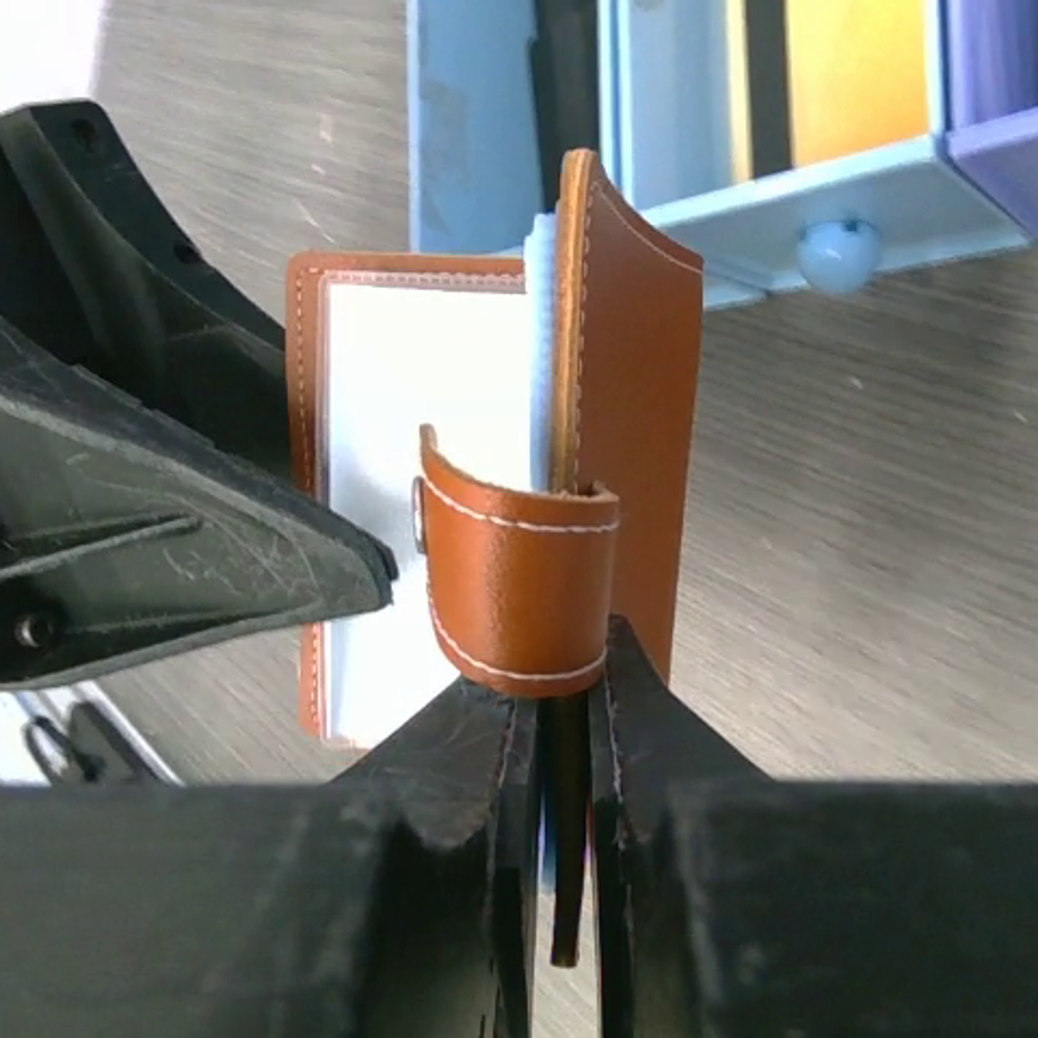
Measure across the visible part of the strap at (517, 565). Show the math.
Actual size ≈ 2.0 cm
Endpoints: (427, 556), (612, 576)
Apparent size = √((612 − 427)² + (576 − 556)²) = 186 px
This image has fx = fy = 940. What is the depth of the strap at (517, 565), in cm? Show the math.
Depth = focal length × actual size ÷ apparent size = 940 × 2.0 ÷ 186 = 10.1 cm
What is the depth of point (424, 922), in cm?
4.1
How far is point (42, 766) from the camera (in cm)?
55.2
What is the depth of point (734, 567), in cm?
28.4
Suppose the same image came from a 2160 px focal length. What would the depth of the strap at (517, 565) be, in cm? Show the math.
Depth = focal length × actual size ÷ apparent size = 2160 × 2.0 ÷ 186 = 23.2 cm
